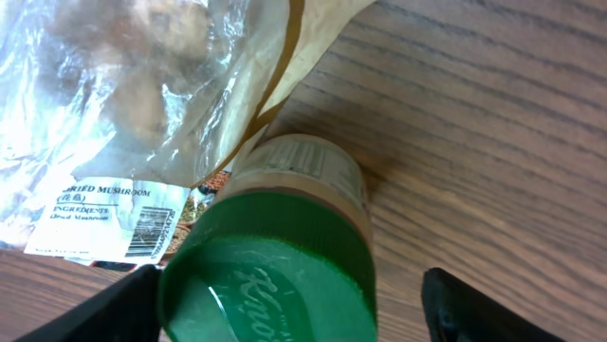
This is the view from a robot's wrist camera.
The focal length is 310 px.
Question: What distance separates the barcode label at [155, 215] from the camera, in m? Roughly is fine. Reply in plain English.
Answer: Close to 0.13 m.

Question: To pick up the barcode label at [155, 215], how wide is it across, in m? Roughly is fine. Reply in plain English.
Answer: Just about 0.01 m.

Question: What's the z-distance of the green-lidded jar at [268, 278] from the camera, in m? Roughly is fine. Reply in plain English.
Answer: I'd say 0.07 m.

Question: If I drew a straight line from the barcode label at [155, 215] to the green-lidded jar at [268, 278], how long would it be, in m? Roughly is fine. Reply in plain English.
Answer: Best guess: 0.08 m.

